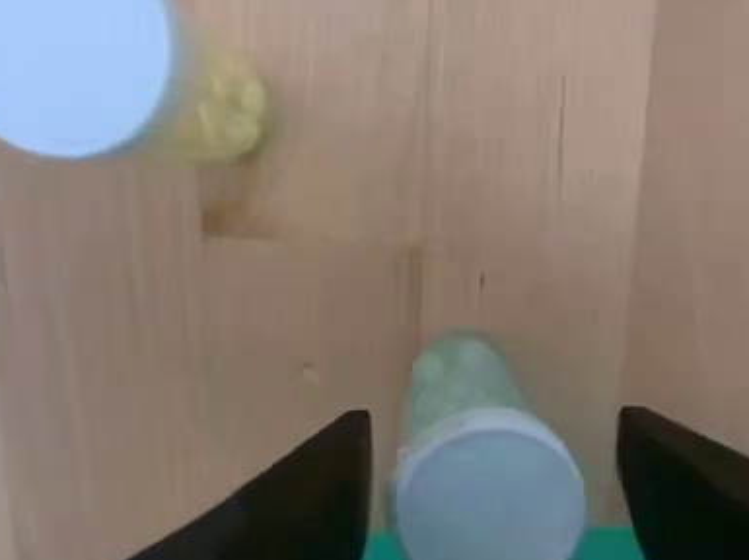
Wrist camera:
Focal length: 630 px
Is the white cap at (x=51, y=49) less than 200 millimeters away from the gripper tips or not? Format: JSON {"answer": true}
